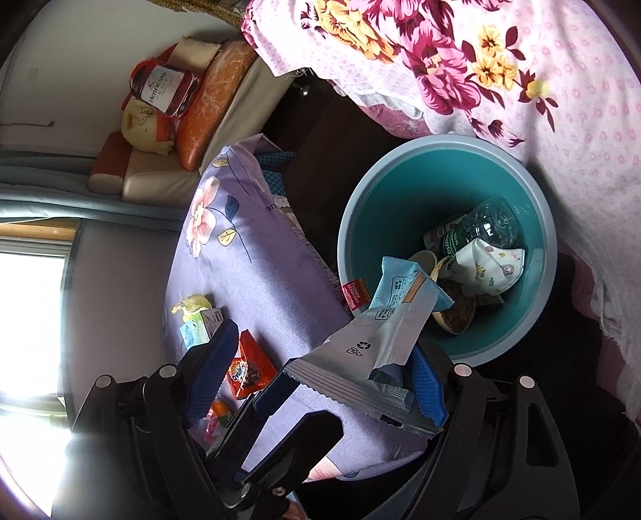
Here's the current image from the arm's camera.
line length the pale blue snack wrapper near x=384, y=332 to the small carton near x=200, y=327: 336 millimetres
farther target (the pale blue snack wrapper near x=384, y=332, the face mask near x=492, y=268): the face mask
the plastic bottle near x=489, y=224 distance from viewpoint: 238 millimetres
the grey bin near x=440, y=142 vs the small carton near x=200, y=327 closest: the grey bin
